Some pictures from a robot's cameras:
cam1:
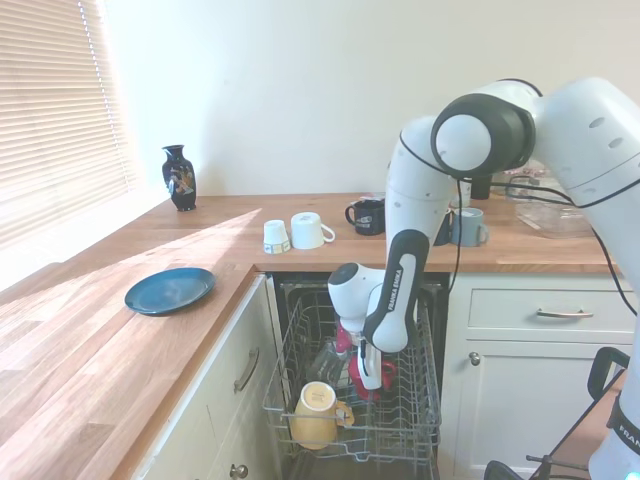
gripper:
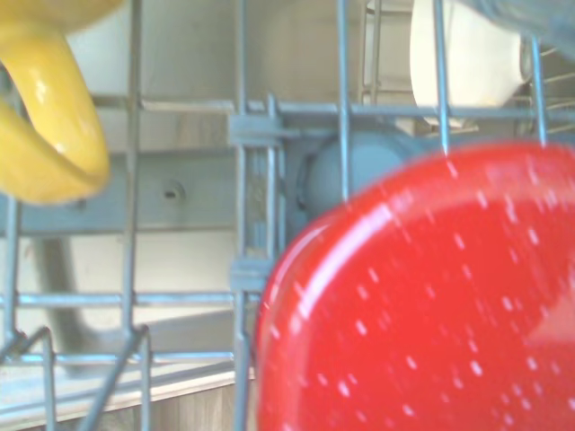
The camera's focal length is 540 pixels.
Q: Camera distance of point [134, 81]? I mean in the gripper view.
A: Approx. 162 mm.
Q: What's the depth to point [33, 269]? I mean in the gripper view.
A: Approx. 423 mm.
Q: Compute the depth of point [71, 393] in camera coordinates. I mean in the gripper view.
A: Approx. 423 mm.
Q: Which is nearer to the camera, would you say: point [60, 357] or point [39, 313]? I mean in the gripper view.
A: Point [60, 357].
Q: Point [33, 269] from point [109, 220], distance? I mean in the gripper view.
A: Approx. 266 mm.
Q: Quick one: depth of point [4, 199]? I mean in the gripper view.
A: Approx. 193 mm.
